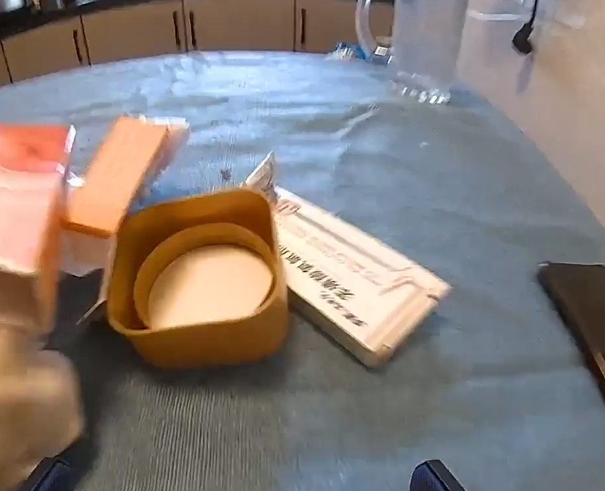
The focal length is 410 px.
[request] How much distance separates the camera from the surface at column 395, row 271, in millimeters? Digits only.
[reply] 171
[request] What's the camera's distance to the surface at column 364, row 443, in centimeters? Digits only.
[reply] 12.6
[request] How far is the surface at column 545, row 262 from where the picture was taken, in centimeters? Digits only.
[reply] 21.1
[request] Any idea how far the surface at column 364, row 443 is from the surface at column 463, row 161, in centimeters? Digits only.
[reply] 25.4
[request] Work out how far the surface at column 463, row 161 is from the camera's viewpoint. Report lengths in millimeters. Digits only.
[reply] 309
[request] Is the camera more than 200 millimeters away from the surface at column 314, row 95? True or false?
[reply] True.
